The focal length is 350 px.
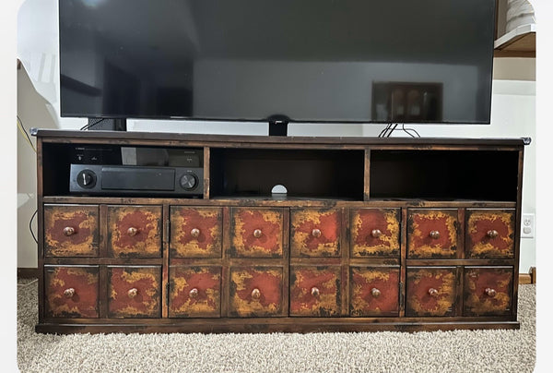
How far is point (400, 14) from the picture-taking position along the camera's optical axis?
1.25 meters

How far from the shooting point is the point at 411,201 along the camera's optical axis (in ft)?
3.83

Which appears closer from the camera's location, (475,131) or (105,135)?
(105,135)

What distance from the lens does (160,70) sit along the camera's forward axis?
125cm

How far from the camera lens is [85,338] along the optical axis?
3.54 feet

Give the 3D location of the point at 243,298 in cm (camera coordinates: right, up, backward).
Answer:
(-11, -36, -113)

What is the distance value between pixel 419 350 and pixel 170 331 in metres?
0.77

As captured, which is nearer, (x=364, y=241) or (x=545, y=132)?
(x=545, y=132)

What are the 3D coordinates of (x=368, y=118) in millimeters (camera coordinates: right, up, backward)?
(336, 248, -1282)

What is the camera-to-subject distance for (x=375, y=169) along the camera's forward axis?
1502 millimetres

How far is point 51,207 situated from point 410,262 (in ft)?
3.85

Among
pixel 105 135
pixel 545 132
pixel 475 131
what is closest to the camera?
pixel 545 132

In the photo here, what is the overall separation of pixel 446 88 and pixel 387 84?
8.6 inches

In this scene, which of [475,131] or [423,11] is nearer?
[423,11]

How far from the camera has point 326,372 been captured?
0.92m

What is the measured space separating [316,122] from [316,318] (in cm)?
68

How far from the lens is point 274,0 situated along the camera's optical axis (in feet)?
4.08

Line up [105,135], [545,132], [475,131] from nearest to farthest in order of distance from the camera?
[545,132] < [105,135] < [475,131]

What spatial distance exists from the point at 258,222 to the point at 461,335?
2.46 ft

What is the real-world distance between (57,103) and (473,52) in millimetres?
1702

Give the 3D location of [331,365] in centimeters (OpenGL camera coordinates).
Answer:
(15, -49, -95)

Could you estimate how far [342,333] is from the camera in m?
1.14

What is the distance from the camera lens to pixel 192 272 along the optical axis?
1.13m
